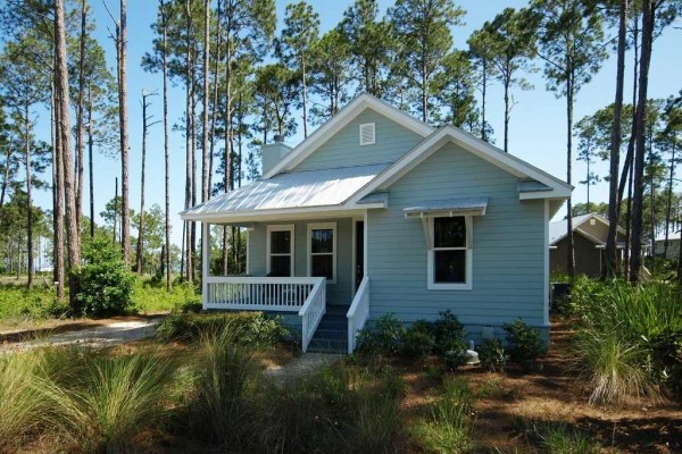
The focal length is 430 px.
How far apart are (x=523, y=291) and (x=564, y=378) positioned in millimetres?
2260

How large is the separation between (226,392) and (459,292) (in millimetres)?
5981

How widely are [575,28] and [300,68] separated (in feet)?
50.4

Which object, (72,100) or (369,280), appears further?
(72,100)

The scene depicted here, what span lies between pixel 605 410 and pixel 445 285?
4352mm

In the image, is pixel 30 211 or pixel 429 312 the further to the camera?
pixel 30 211

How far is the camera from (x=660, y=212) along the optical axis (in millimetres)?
56969

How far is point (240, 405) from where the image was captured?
15.0 ft

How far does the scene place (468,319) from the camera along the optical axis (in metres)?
9.19

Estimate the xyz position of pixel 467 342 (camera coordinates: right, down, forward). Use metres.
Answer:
(2.61, 2.38, 8.82)

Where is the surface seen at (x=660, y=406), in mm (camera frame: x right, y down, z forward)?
(3996, 2250, 5344)

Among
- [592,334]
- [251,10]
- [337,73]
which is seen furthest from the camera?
[337,73]

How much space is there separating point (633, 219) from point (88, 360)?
47.6 feet

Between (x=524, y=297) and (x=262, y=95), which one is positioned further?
(x=262, y=95)

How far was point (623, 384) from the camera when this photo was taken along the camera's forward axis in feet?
18.2

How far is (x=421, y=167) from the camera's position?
9.86 metres

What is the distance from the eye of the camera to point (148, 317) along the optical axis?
15.1 m

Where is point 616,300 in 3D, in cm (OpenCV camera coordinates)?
(447, 119, 694)

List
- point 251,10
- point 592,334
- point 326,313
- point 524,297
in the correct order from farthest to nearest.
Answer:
point 251,10, point 326,313, point 524,297, point 592,334

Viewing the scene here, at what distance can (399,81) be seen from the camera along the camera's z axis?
26.6 meters

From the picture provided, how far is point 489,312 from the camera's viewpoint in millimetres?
9047

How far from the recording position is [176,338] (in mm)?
9500

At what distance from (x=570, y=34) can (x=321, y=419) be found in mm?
24417
